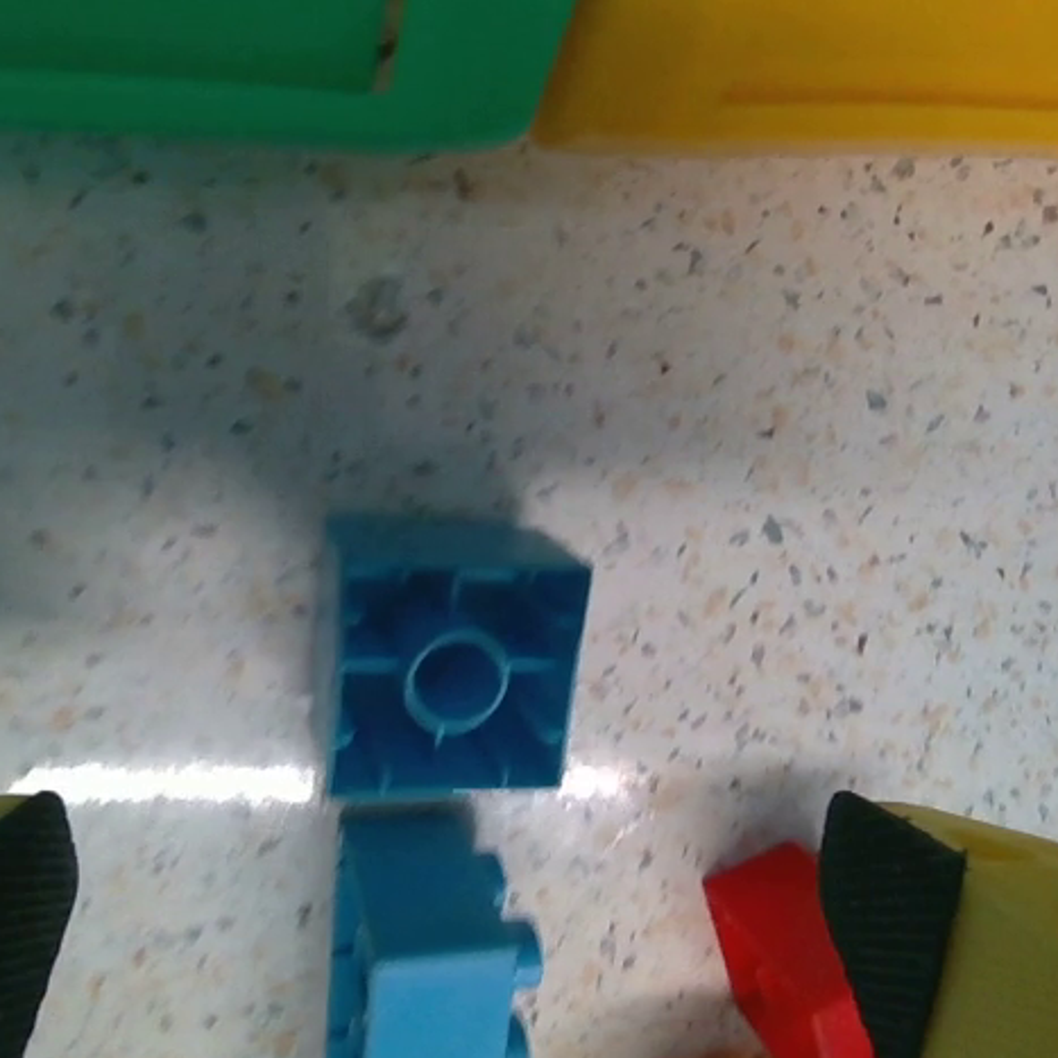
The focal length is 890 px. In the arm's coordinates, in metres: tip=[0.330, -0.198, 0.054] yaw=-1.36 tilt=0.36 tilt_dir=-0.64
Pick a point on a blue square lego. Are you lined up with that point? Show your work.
Blue square lego: pixel (454, 685)
Going straight down, the gripper lands at: (402, 748)
Gap right in the image: about 0.007 m
Gap up in the image: about 0.008 m
Image right, in the arm's axes = (cos(yaw), sin(yaw)) = (cos(-1.36), sin(-1.36)) = (0.209, -0.978)
Image up, in the arm's axes = (-sin(yaw), cos(yaw)) = (0.978, 0.209)
Move = gap right * image right + gap up * image up = 0.007 * (0.209, -0.978) + 0.008 * (0.978, 0.209) = (0.009, -0.005) m
Target = tip + move = (0.330, -0.198) + (0.009, -0.005) = (0.339, -0.203) m
Distance to move = sqrt(0.009^2 + (-0.005)^2) = 0.010 m
Lined up (within 0.02 m)? 0.010 < 0.02, so yes
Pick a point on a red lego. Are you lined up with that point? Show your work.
Red lego: pixel (791, 977)
Going straight down, the gripper lands at: (402, 748)
Gap right in the image: about 0.061 m
Gap up in the image: about -0.046 m
Image right, in the arm's axes = (cos(yaw), sin(yaw)) = (cos(-1.36), sin(-1.36)) = (0.209, -0.978)
Image up, in the arm's axes = (-sin(yaw), cos(yaw)) = (0.978, 0.209)
Move = gap right * image right + gap up * image up = 0.061 * (0.209, -0.978) + (-0.046) * (0.978, 0.209) = (-0.032, -0.069) m
Target = tip + move = (0.330, -0.198) + (-0.032, -0.069) = (0.298, -0.267) m
Distance to move = sqrt((-0.032)^2 + (-0.069)^2) = 0.076 m
Lined up (within 0.02 m)? 0.076 >= 0.02, so no
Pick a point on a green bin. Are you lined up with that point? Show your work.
Green bin: pixel (116, 55)
Going straight down, the gripper lands at: (402, 748)
Gap right in the image: about -0.028 m
Gap up in the image: about 0.076 m
Image right, in the arm's axes = (cos(yaw), sin(yaw)) = (cos(-1.36), sin(-1.36)) = (0.209, -0.978)
Image up, in the arm's axes = (-sin(yaw), cos(yaw)) = (0.978, 0.209)
Move = gap right * image right + gap up * image up = -0.028 * (0.209, -0.978) + 0.076 * (0.978, 0.209) = (0.068, 0.043) m
Target = tip + move = (0.330, -0.198) + (0.068, 0.043) = (0.398, -0.155) m
Distance to move = sqrt(0.068^2 + 0.043^2) = 0.080 m
Lined up (within 0.02 m)? 0.080 >= 0.02, so no
